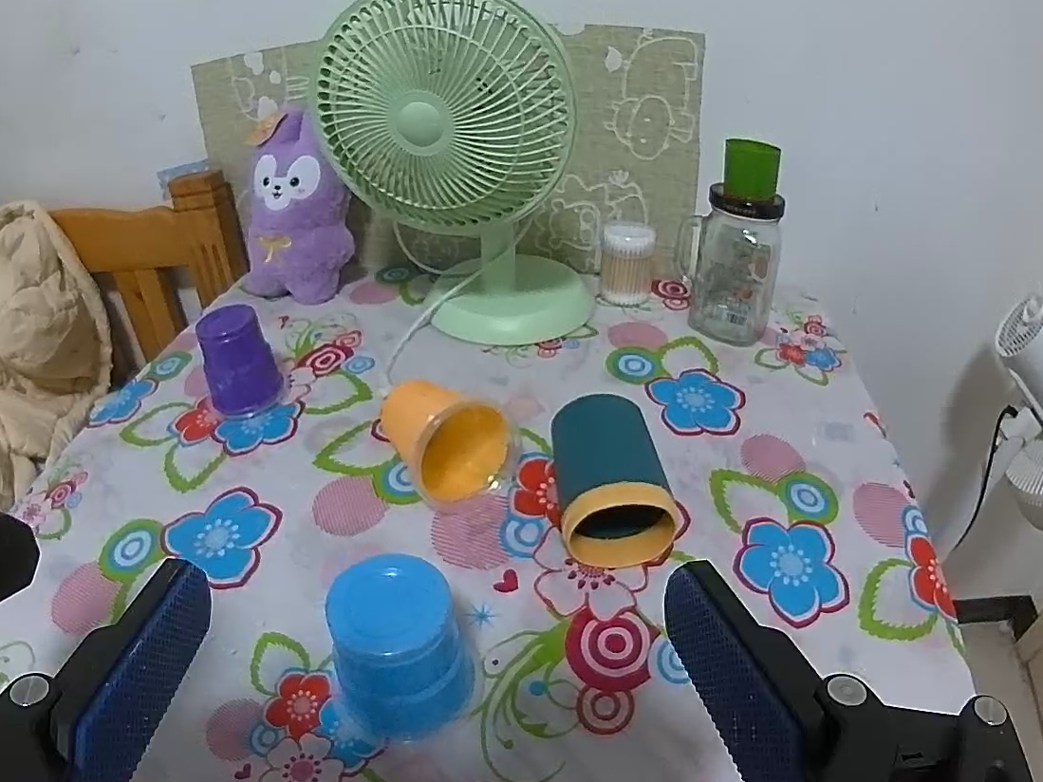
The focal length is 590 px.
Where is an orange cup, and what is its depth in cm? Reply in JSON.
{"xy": [453, 441], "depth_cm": 40.0}
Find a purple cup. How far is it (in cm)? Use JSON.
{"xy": [242, 373], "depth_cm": 46.0}
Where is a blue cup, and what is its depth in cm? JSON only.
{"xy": [405, 668], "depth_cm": 21.8}
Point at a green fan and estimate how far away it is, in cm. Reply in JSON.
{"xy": [442, 90], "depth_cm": 37.8}
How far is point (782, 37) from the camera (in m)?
0.435
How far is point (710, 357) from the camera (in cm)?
49.4
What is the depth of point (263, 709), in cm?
27.0
